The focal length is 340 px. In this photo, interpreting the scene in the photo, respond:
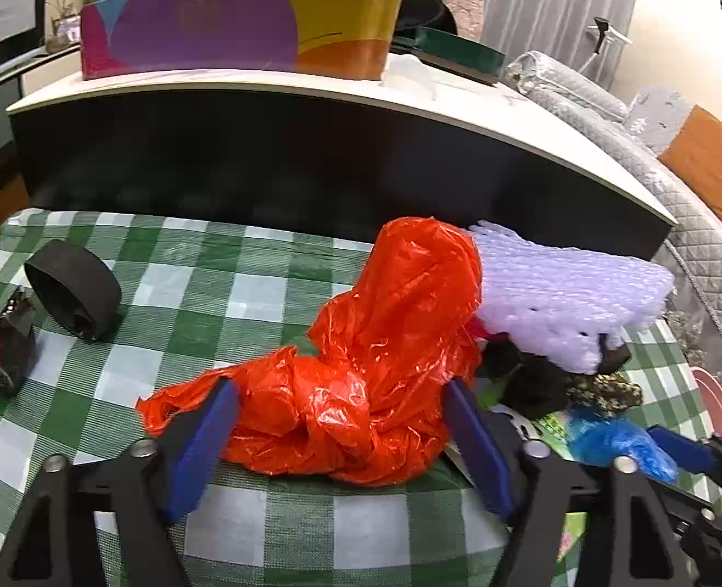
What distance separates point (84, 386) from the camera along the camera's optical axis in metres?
0.116

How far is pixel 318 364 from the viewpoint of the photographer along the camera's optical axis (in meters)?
0.101

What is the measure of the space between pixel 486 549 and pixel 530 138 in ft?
0.775

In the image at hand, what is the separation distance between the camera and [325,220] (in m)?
0.213

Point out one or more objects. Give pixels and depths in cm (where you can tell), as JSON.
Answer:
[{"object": "lilac foam sheet", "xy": [567, 297]}, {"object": "orange plastic bag", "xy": [370, 352], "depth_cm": 10.3}, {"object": "checked worktop", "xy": [244, 286], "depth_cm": 18.1}]

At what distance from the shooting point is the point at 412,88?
186mm

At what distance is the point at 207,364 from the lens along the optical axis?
0.474ft

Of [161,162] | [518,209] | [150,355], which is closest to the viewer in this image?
[150,355]

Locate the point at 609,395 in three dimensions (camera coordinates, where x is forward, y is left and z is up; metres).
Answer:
(0.146, -0.141, -0.057)

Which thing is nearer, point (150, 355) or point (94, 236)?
point (150, 355)

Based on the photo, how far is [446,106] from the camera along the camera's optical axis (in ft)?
0.596

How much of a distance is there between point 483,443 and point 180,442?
0.076 m

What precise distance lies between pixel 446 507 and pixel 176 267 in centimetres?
19.1

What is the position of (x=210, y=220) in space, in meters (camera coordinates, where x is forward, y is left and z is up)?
(0.209, 0.101, 0.050)

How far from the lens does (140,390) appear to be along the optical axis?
0.411ft

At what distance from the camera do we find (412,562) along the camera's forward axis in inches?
4.02

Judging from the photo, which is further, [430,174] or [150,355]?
[430,174]

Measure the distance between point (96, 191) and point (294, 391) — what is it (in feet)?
0.724
